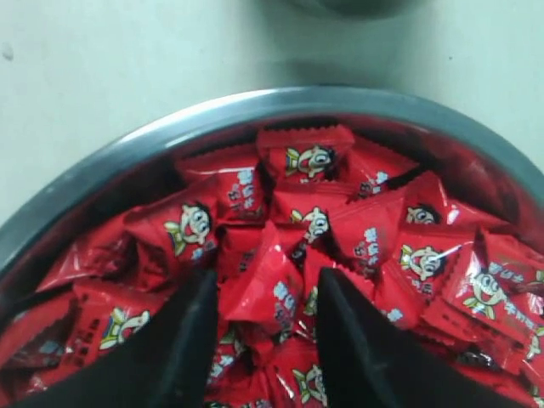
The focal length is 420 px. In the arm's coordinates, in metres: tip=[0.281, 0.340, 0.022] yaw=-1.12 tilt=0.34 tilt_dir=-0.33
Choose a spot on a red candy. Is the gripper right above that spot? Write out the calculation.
Red candy: pixel (295, 155)
Going straight down, the gripper lands at: (268, 297)
Gap right in the picture ≈ 0.010 m
Gap up in the picture ≈ 0.041 m
Picture right, in the arm's axes = (cos(yaw), sin(yaw)) = (cos(-1.12), sin(-1.12)) = (0.436, -0.900)
Picture up, in the arm's axes = (-sin(yaw), cos(yaw)) = (0.900, 0.436)
Move = gap right * picture right + gap up * picture up = 0.010 * (0.436, -0.900) + 0.041 * (0.900, 0.436) = (0.041, 0.009) m
Goal = tip + move = (0.281, 0.340) + (0.041, 0.009) = (0.322, 0.349) m
Length of the move = sqrt(0.041^2 + 0.009^2) = 0.042 m
Lined up (within 0.02 m)? 0.042 >= 0.02, so no
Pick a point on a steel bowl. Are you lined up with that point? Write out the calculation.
Steel bowl: pixel (482, 169)
Going straight down, the gripper lands at: (268, 297)
Gap right in the picture ≈ 0.074 m
Gap up in the picture ≈ 0.036 m
Picture right, in the arm's axes = (cos(yaw), sin(yaw)) = (cos(-1.12), sin(-1.12)) = (0.436, -0.900)
Picture up, in the arm's axes = (-sin(yaw), cos(yaw)) = (0.900, 0.436)
Move = gap right * picture right + gap up * picture up = 0.074 * (0.436, -0.900) + 0.036 * (0.900, 0.436) = (0.065, -0.051) m
Goal = tip + move = (0.281, 0.340) + (0.065, -0.051) = (0.346, 0.289) m
Length of the move = sqrt(0.065^2 + (-0.051)^2) = 0.083 m
Lined up (within 0.02 m)? 0.083 >= 0.02, so no
